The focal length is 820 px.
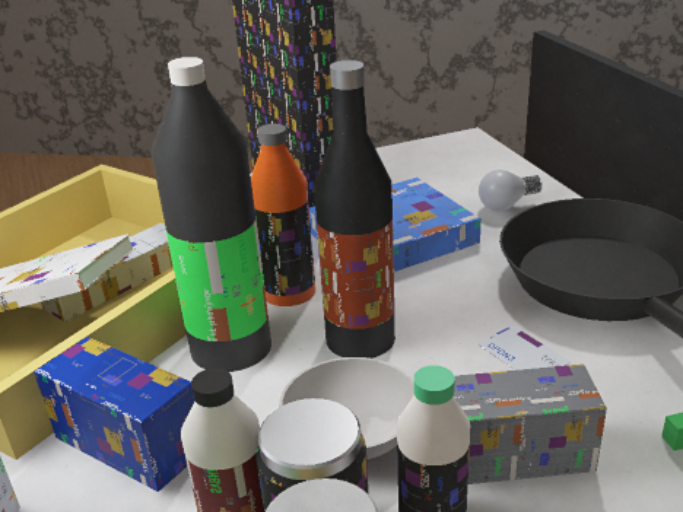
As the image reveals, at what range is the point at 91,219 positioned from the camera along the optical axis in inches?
45.18

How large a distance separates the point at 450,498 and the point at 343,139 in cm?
33.8

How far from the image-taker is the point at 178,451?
0.725 meters

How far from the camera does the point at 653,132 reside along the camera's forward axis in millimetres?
1152

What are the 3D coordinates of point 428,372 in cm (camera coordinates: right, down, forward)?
(6.4, 8.6, 60.0)

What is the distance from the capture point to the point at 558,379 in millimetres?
702

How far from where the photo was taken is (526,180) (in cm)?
113.1

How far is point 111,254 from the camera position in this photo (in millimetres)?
910

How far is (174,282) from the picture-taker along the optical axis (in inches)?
34.86

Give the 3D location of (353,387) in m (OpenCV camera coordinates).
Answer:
(0.012, 0.129, 0.801)

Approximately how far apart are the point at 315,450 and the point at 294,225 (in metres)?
0.375

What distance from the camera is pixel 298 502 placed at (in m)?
0.525
